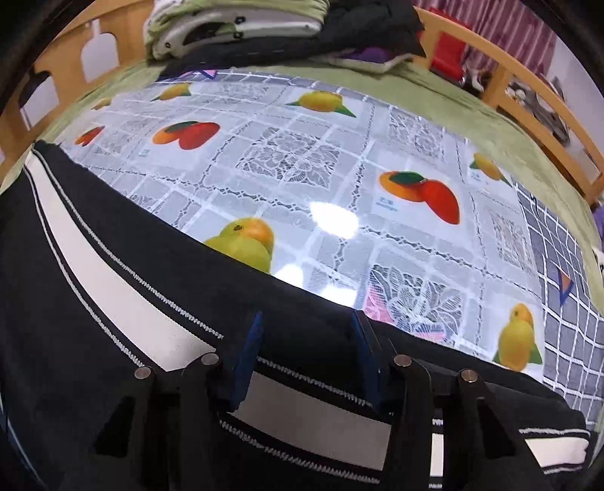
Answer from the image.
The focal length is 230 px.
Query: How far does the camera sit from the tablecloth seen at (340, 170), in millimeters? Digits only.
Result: 185
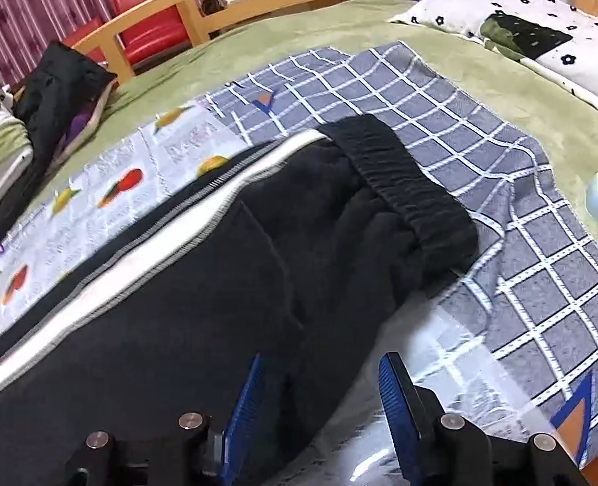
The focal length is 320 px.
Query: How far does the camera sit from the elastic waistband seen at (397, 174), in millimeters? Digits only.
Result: 203
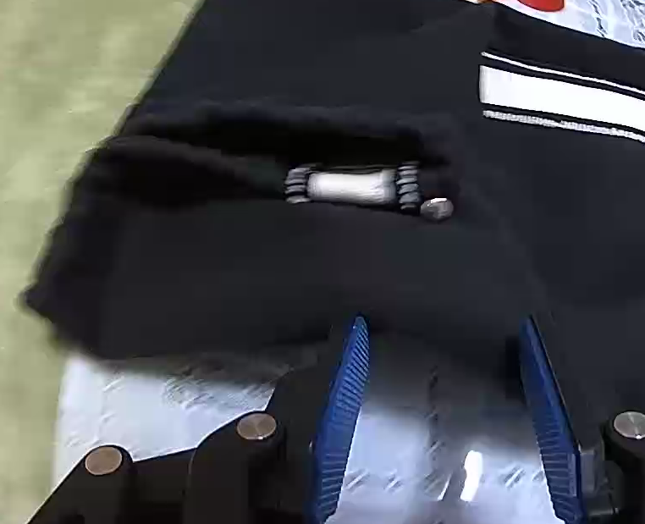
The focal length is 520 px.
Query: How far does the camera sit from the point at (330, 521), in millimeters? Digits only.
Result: 169
